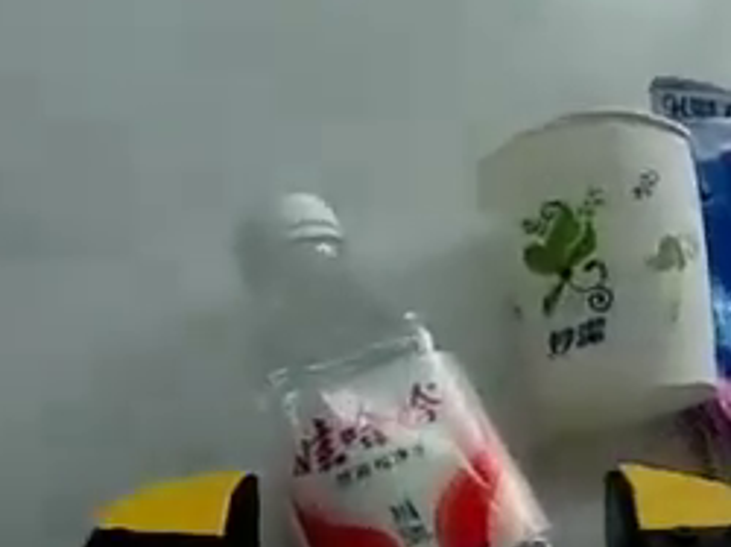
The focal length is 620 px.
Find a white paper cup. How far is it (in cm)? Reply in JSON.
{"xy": [595, 200], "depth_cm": 16.3}
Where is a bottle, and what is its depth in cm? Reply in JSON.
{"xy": [419, 519], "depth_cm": 11.1}
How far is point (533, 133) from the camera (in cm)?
17.9
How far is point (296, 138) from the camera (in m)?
0.244
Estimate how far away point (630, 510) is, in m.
0.081
